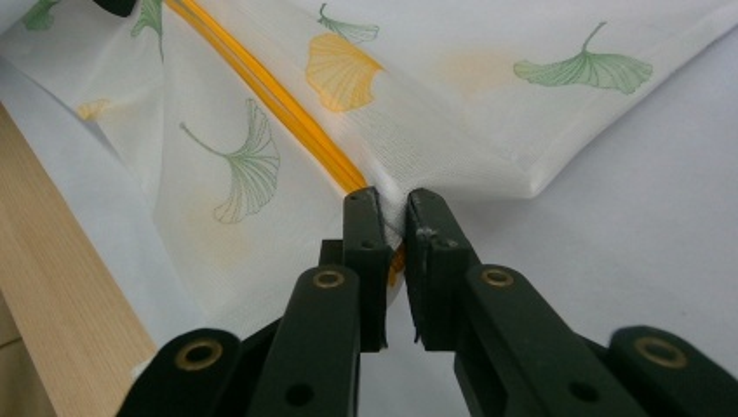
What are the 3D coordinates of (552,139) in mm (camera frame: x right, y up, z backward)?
(82, 31, -167)

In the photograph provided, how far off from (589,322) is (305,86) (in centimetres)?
14.5

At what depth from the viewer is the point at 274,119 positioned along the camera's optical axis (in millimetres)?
168

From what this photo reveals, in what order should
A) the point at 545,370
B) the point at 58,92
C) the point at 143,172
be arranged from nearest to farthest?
the point at 545,370
the point at 143,172
the point at 58,92

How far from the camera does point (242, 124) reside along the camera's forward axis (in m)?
0.18

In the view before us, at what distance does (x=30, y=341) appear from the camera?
20.8 cm

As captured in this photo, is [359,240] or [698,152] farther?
[698,152]

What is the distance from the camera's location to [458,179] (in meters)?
0.13

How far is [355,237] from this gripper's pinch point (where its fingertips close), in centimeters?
3.0

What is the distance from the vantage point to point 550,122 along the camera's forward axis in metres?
0.17

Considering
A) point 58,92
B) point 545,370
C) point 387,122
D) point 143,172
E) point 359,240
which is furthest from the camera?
point 58,92

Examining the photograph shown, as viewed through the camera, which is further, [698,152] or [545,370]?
[698,152]

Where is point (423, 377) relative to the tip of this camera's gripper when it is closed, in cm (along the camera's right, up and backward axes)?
(1.3, -5.7, -3.4)

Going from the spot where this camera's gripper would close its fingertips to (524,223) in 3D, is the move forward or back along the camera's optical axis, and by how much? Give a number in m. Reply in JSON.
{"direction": "forward", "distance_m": 0.047}

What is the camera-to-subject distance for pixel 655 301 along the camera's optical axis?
0.14 metres

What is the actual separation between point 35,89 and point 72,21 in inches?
2.35

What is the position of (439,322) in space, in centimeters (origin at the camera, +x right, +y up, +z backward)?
(1.5, -2.4, -8.0)

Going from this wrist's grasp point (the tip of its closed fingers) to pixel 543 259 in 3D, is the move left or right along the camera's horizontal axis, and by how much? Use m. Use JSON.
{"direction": "right", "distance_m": 0.062}

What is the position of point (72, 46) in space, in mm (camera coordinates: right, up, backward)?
(-224, 124, -284)

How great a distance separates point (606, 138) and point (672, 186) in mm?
32

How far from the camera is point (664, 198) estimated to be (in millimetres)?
151

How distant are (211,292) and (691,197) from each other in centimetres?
20.9

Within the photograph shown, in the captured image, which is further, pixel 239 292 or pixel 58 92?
pixel 58 92

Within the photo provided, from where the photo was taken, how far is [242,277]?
0.17 meters

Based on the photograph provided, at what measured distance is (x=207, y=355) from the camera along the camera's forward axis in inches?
2.30

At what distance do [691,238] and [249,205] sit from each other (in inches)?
7.32

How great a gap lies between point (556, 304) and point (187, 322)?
16.4 cm
